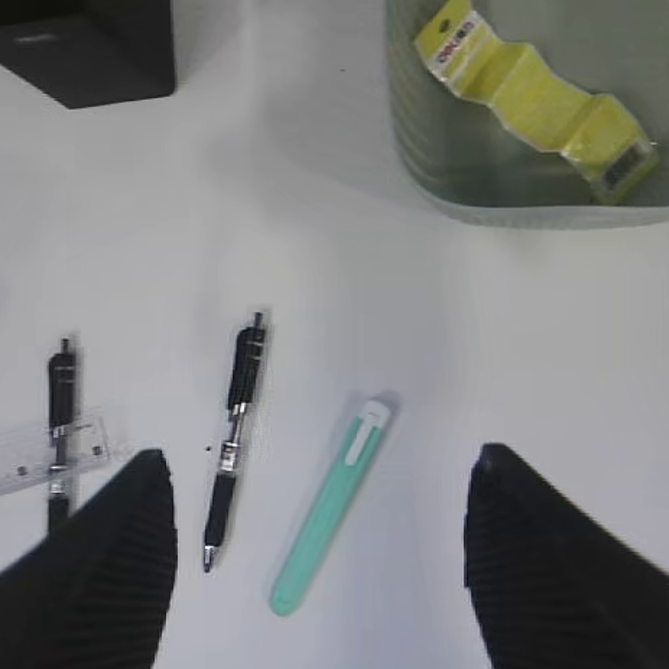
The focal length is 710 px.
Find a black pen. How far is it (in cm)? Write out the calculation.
Pixel: (250, 340)
Edges: (208, 571), (255, 316)
Size in pixels = sqrt((255 - 208)^2 + (571 - 316)^2) = 259 px
Real size ≈ 14.5 cm
Distance = focal length * real size / size in pixels = 710 * 14.5 / 259 = 39.7 cm
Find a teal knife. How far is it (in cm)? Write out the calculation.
Pixel: (366, 432)
Edges: (278, 615), (380, 402)
Size in pixels = sqrt((380 - 278)^2 + (615 - 402)^2) = 236 px
Real size ≈ 12.7 cm
Distance = focal length * real size / size in pixels = 710 * 12.7 / 236 = 38.2 cm
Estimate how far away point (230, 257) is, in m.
0.412
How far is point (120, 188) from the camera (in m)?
0.430
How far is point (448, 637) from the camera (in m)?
0.371
